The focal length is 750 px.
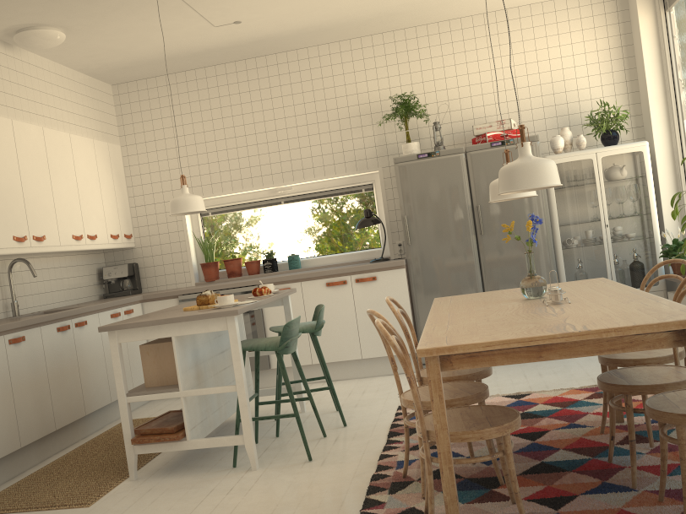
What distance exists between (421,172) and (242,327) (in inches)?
77.4

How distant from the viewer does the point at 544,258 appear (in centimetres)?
593

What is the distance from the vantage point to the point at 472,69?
21.2 ft

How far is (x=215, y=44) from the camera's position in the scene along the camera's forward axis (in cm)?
617

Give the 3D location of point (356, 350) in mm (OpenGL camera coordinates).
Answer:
(107, -771, -6146)

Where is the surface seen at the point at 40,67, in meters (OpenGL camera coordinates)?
(-2.34, 1.47, -5.76)

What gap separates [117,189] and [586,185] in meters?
4.04

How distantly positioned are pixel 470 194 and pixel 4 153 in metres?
3.60

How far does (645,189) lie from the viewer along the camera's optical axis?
5864mm

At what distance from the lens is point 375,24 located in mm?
6277

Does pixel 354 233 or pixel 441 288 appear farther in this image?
pixel 354 233

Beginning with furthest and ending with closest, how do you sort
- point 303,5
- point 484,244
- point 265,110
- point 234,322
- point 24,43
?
point 265,110 > point 484,244 > point 303,5 > point 24,43 > point 234,322

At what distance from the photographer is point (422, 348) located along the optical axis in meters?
2.40

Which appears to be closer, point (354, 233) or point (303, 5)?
point (303, 5)

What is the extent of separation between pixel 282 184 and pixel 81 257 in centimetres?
191

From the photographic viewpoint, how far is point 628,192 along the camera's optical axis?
19.3ft

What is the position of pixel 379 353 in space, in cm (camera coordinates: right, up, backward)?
(30, -79, -612)

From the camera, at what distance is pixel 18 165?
525cm

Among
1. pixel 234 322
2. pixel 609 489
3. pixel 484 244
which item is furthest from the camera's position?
pixel 484 244

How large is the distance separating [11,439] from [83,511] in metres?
1.05

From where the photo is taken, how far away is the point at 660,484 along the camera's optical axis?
2.78 meters

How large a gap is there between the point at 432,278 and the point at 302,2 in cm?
233
